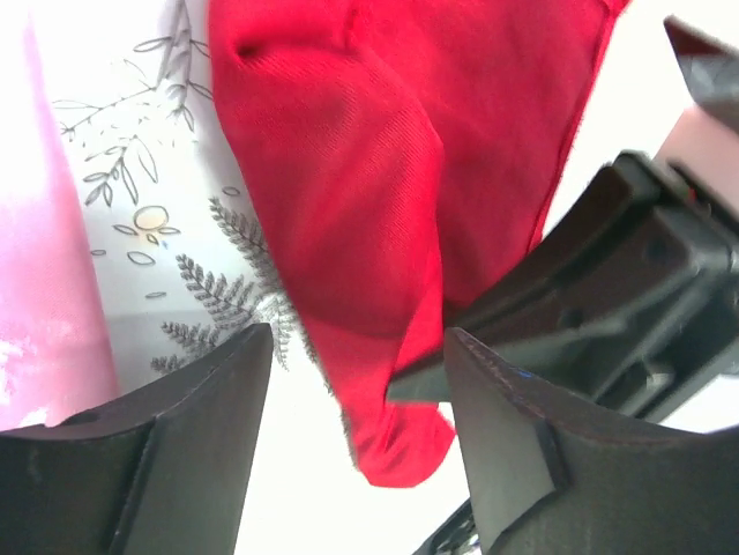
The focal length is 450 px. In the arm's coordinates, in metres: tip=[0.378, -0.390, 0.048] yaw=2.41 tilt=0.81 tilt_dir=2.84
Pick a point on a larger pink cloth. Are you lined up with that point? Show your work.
Larger pink cloth: pixel (58, 372)
Spot straight below the gripper: (333, 321)
Gap right in the image: about -0.077 m
Gap up in the image: about 0.022 m, ignoring height (the point only appears below the landing spot because of the viewpoint)
Image right, in the arm's axes = (cos(yaw), sin(yaw)) = (cos(2.41), sin(2.41)) = (-0.744, 0.668)
Image up, in the arm's axes = (-sin(yaw), cos(yaw)) = (-0.668, -0.744)
Move = gap right * image right + gap up * image up = -0.077 * (-0.744, 0.668) + 0.022 * (-0.668, -0.744) = (0.043, -0.068) m
Target = tip + move = (0.378, -0.390) + (0.043, -0.068) = (0.421, -0.458) m
Length of the move = sqrt(0.043^2 + (-0.068)^2) = 0.080 m
Lined up (within 0.02 m)? 0.080 >= 0.02, so no
